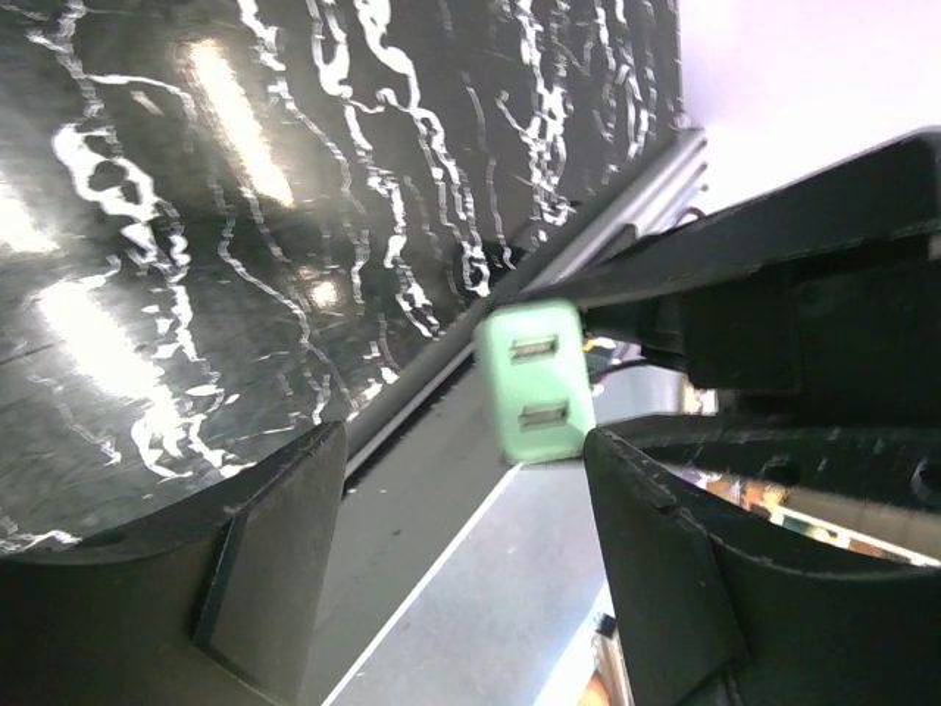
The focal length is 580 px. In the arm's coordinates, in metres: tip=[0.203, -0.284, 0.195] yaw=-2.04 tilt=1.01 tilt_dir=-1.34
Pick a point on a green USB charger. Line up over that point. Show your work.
Green USB charger: pixel (531, 356)
Going straight down, the gripper lands at: (157, 325)
Error right in the picture: about 0.018 m
Error up in the picture: about 0.017 m, after correcting for the viewing angle (in raw pixels, the point is below the landing spot)
Picture right, in the arm's axes = (cos(yaw), sin(yaw)) = (cos(-2.04), sin(-2.04)) = (-0.452, -0.892)
Picture up, in the arm's axes = (-sin(yaw), cos(yaw)) = (0.892, -0.452)
Move = error right * picture right + error up * picture up = 0.018 * (-0.452, -0.892) + 0.017 * (0.892, -0.452) = (0.007, -0.024) m
New position = tip + move = (0.203, -0.284) + (0.007, -0.024) = (0.210, -0.308) m
Distance to move = sqrt(0.007^2 + (-0.024)^2) = 0.025 m
Already lined up (within 0.02 m)? 0.025 >= 0.02, so no
